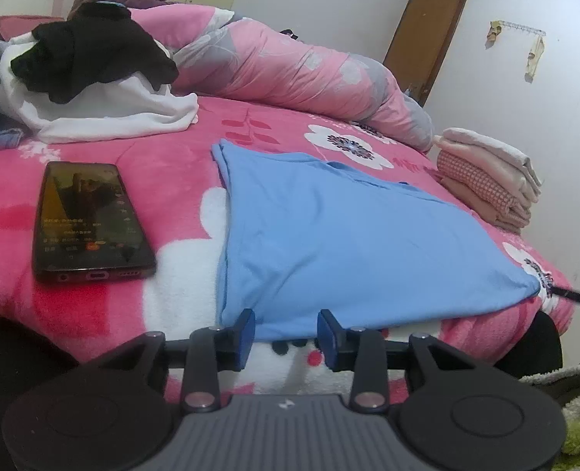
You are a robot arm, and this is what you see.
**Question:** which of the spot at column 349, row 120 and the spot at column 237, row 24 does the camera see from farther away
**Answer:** spot at column 349, row 120

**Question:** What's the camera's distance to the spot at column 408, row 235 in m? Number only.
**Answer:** 0.311

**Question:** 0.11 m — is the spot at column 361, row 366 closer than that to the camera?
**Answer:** Yes.

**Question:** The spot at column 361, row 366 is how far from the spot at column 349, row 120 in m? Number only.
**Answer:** 1.028

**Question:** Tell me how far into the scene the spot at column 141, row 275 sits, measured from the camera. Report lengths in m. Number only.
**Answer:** 0.146

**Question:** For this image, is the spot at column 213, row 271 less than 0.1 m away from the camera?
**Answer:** No.

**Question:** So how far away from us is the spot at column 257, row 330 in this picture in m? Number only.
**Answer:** 0.162

